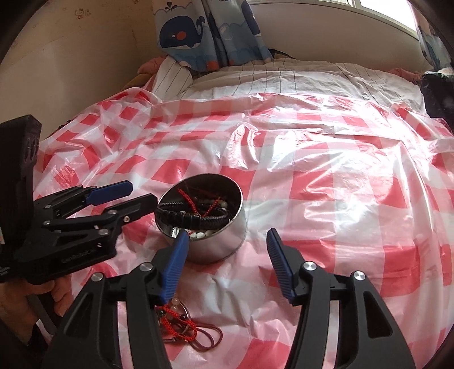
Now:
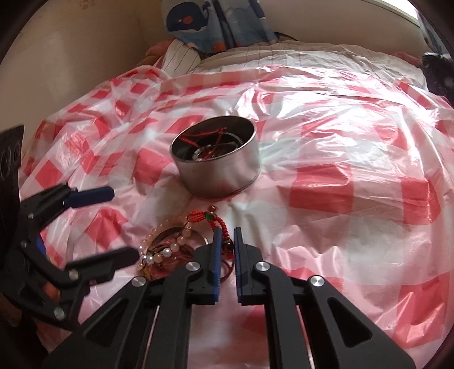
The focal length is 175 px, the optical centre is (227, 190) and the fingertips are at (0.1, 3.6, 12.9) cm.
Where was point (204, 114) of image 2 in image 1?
[191, 159]
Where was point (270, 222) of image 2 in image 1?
[250, 299]
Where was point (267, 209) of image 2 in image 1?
[248, 288]
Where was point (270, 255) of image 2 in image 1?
[249, 325]
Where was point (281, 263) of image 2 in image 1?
[256, 333]
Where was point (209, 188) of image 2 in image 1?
[194, 258]
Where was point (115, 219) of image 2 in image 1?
[109, 274]
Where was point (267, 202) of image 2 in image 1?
[248, 282]
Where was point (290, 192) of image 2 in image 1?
[271, 274]
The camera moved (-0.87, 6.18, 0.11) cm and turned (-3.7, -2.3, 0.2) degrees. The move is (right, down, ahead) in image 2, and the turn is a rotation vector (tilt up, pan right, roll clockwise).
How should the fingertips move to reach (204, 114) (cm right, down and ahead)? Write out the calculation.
In image 1: (191, 159)
Lens distortion: too large to triangulate
Depth by eye ≈ 28.8 cm
Right of the camera ≈ -4.1 cm
Down from the camera ≈ -13.5 cm
Offset = (right, down, depth) - fingertips = (-4.1, -13.5, 28.8) - (0.1, 3.6, 12.9) = (-4.2, -17.1, 15.9) cm
Between the fingers? no
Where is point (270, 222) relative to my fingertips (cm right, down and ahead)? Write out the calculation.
In image 1: (250, 299)
Lens distortion: too large to triangulate
Depth by eye ≈ 13.8 cm
Right of the camera = (x - centre x) · depth / focal length = (270 - 227) · 13.8 / 175 = 3.4 cm
Down from the camera = (y - centre y) · depth / focal length = (222 - 190) · 13.8 / 175 = 2.5 cm
Offset = (right, down, depth) - fingertips = (3.4, 2.5, 13.8) - (0.1, 3.6, 12.9) = (3.3, -1.1, 0.9) cm
Between the fingers? maybe
